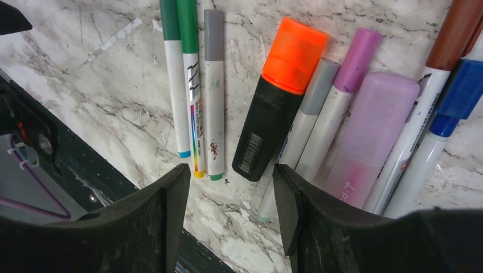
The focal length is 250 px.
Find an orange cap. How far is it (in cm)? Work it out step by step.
Pixel: (301, 41)
Opposite edges: (280, 87), (307, 25)
Apparent size = √((307 − 280)² + (87 − 25)²) = 68 px
Physical size ≈ 3.4 cm
Depth = focal length × physical size / apparent size = 250 × 3.4 / 68 = 12.5 cm
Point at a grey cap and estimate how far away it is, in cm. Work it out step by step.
Pixel: (213, 15)
Opposite edges: (204, 35), (224, 35)
Apparent size = 224 − 204 = 20 px
Physical size ≈ 1.2 cm
Depth = focal length × physical size / apparent size = 250 × 1.2 / 20 = 15.0 cm
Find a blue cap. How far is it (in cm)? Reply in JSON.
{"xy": [463, 88], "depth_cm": 10.2}
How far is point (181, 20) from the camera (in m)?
0.160
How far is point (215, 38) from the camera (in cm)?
15.6
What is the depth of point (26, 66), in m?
0.307
